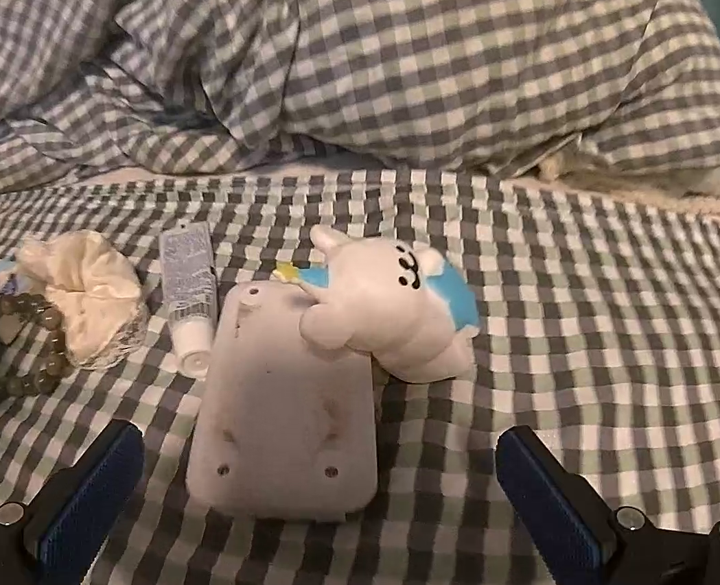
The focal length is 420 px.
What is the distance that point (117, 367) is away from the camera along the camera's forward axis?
0.575 ft

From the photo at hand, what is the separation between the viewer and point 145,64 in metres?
0.255

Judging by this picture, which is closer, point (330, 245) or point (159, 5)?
point (330, 245)

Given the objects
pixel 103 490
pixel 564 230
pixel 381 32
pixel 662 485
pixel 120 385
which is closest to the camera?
pixel 103 490

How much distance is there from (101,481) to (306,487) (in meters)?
0.065

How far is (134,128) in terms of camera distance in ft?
1.000

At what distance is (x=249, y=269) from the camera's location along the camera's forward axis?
0.728 feet

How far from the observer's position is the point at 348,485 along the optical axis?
12.4 cm

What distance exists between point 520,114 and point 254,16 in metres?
0.169

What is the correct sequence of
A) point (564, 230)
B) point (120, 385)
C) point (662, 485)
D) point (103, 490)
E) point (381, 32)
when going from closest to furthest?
point (103, 490) → point (662, 485) → point (120, 385) → point (381, 32) → point (564, 230)

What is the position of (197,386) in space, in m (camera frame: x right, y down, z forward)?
(-0.069, 0.040, 0.170)

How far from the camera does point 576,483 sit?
0.078m

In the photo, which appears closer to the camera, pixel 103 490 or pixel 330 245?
pixel 103 490

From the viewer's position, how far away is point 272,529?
0.128 meters

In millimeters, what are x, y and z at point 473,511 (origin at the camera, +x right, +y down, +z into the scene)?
(40, 75, 129)

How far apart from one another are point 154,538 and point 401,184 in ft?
0.737

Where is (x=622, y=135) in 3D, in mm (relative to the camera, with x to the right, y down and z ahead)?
(189, -111, 245)

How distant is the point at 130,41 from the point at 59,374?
0.840 feet

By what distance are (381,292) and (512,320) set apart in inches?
3.25

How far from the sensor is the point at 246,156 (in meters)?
0.296

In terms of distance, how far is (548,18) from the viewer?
0.666 feet

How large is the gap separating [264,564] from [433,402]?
0.286ft
